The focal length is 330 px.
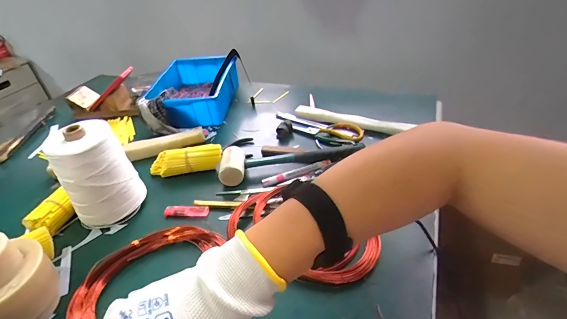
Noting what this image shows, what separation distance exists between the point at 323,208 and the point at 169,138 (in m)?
0.565

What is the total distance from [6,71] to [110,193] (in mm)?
2254

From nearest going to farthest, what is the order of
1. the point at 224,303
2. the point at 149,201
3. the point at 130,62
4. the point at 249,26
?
the point at 224,303, the point at 149,201, the point at 249,26, the point at 130,62

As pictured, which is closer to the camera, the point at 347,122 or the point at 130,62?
the point at 347,122

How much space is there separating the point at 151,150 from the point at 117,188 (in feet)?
0.666

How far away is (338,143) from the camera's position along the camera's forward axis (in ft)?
2.375

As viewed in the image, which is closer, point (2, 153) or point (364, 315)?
point (364, 315)

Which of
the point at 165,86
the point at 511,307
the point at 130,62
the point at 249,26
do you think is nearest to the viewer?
the point at 165,86

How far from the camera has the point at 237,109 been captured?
0.912 metres

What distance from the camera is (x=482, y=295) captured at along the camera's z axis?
112.8 cm

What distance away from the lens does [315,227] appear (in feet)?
0.804

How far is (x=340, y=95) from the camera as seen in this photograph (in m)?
1.023

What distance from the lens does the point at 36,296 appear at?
1.365ft

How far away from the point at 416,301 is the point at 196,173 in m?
0.460

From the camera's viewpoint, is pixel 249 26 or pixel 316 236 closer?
pixel 316 236

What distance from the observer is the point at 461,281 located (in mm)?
1130

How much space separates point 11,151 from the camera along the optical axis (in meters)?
0.824

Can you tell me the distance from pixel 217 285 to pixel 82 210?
0.447 meters

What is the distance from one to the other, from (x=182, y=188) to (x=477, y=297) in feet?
3.568

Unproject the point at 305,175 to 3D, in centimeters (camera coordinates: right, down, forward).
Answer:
(4.3, 3.1, 62.9)

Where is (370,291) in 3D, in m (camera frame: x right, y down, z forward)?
(0.116, 0.176, 0.435)

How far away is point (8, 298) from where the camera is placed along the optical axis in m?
0.385

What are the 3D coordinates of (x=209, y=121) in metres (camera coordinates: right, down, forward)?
(-0.187, -0.096, 0.826)
